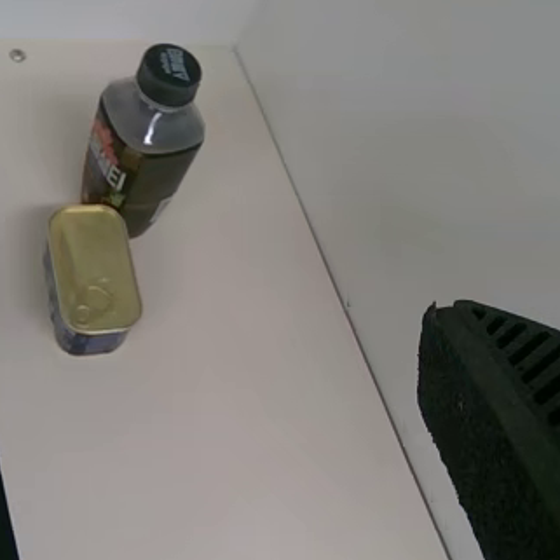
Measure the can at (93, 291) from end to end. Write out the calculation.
Actual span ~ 10.6 cm
Opposite edges: (81, 206), (102, 353)
Apparent span = sqrt((102 - 81)**2 + (353 - 206)**2) = 148 px
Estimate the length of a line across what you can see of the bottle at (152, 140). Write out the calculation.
Actual span ~ 7.0 cm
Opposite edges: (99, 111), (191, 161)
Apparent span = sqrt((191 - 99)**2 + (161 - 111)**2) = 105 px
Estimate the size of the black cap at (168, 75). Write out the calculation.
Actual span ~ 3.9 cm
Opposite edges: (139, 65), (198, 87)
Apparent span = sqrt((198 - 139)**2 + (87 - 65)**2) = 63 px
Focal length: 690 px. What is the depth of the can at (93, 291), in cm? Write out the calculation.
Depth = focal length * actual span / apparent span = 690 * 10.6 / 148 = 49.4 cm
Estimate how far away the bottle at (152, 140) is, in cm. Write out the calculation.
Depth = focal length * actual span / apparent span = 690 * 7.0 / 105 = 46.0 cm
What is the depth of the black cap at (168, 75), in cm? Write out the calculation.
Depth = focal length * actual span / apparent span = 690 * 3.9 / 63 = 42.7 cm
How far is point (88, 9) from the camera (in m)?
0.617
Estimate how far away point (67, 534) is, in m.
0.431
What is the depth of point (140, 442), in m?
0.477
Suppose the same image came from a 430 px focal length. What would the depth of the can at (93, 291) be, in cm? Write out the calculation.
Depth = focal length * actual span / apparent span = 430 * 10.6 / 148 = 30.8 cm
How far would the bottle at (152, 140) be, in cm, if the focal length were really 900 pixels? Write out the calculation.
Depth = focal length * actual span / apparent span = 900 * 7.0 / 105 = 60.0 cm
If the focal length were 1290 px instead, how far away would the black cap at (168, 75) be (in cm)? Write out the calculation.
Depth = focal length * actual span / apparent span = 1290 * 3.9 / 63 = 79.9 cm
